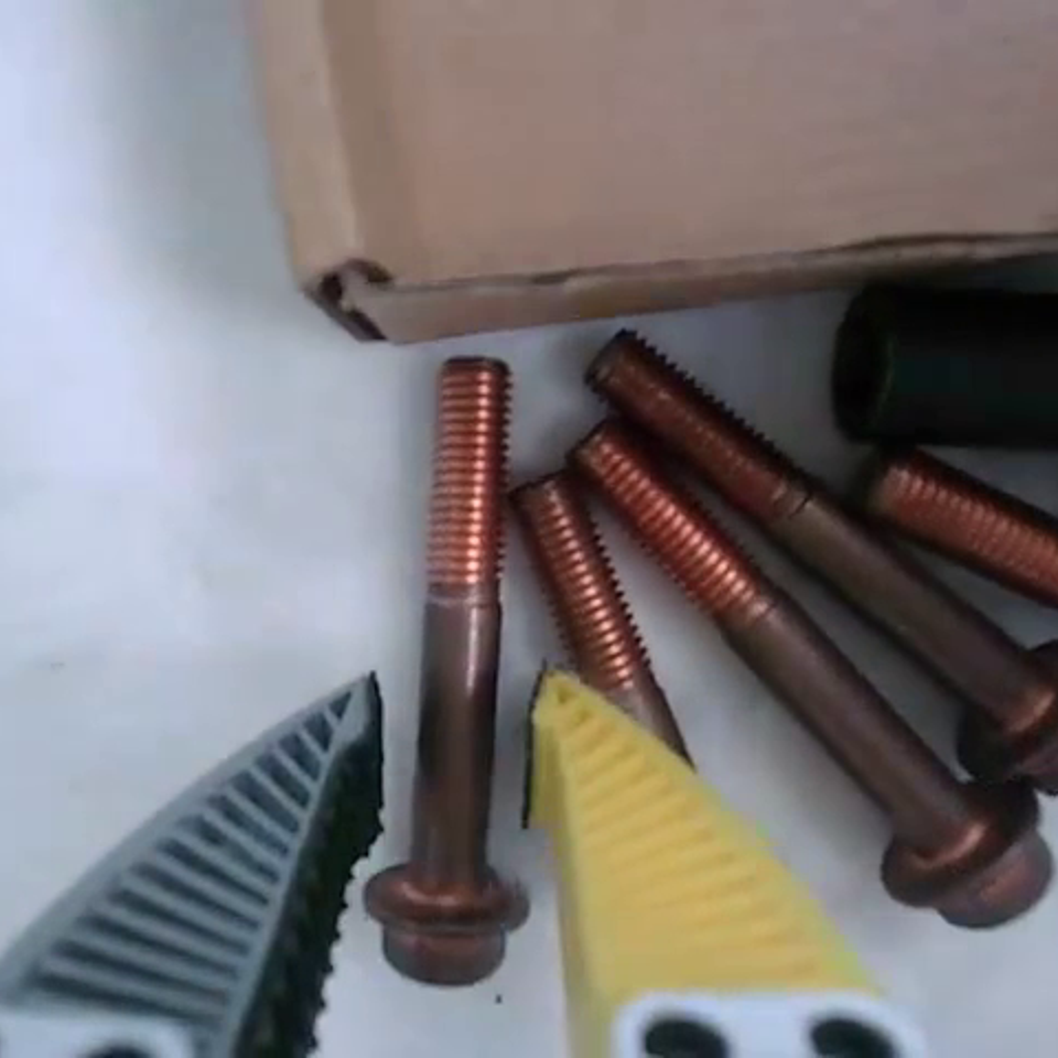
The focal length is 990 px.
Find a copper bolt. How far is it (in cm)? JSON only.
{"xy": [461, 594], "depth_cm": 12.4}
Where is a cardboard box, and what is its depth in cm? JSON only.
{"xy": [726, 133], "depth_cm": 12.9}
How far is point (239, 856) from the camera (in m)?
0.098
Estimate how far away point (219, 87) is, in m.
0.133
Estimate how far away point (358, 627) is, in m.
0.137
